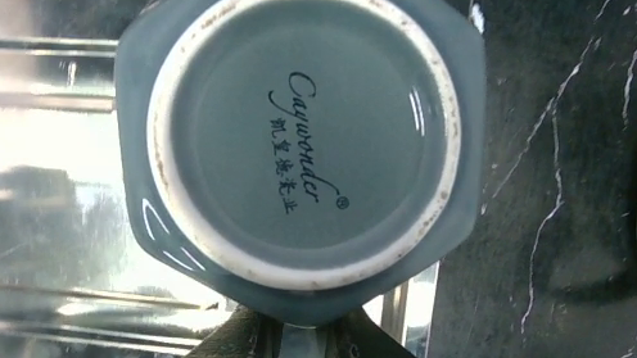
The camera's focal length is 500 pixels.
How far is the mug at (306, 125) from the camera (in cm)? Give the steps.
True span ≈ 5.4 cm
Opposite edges: (120, 125), (483, 125)
Apparent span = 483 - 120 = 363 px
Depth = focal length · true span / apparent span = 500 · 5.4 / 363 = 7.4 cm
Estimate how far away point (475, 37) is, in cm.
7.5
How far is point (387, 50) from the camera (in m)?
0.072
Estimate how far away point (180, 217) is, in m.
0.074
